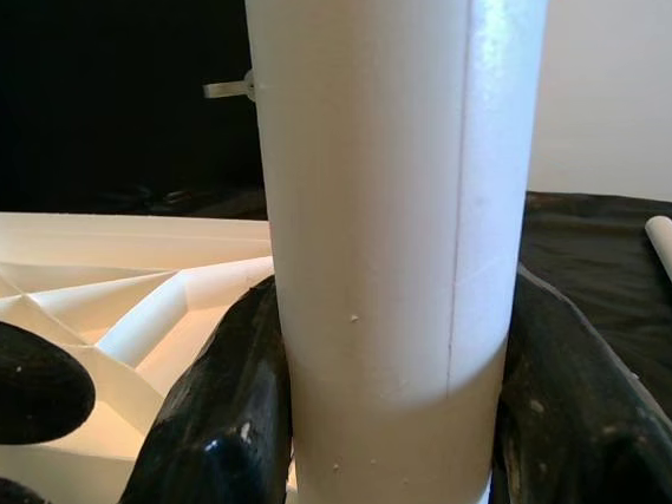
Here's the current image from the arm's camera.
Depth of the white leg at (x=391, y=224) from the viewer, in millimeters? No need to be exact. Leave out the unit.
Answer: 57
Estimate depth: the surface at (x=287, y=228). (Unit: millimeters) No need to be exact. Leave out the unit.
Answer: 64
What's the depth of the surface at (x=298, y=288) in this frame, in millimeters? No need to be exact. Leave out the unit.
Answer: 65
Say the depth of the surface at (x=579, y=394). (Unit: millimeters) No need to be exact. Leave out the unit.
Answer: 57
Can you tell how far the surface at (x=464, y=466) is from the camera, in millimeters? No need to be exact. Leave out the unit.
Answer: 73
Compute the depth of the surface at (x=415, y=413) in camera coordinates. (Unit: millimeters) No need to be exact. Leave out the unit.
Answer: 66
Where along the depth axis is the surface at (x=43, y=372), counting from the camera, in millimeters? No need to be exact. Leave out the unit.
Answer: 109
